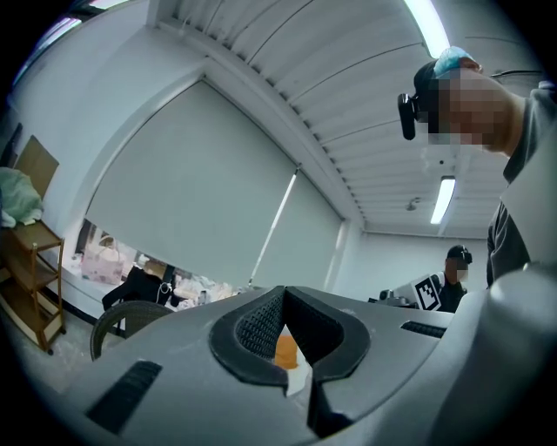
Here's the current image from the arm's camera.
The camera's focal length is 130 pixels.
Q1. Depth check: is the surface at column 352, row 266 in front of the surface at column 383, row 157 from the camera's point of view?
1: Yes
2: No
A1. 2

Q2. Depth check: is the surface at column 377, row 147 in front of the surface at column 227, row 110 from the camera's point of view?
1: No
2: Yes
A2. 1

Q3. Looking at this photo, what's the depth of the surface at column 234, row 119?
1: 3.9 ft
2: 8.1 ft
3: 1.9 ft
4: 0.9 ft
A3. 1

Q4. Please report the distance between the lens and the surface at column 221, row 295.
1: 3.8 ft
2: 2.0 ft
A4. 1

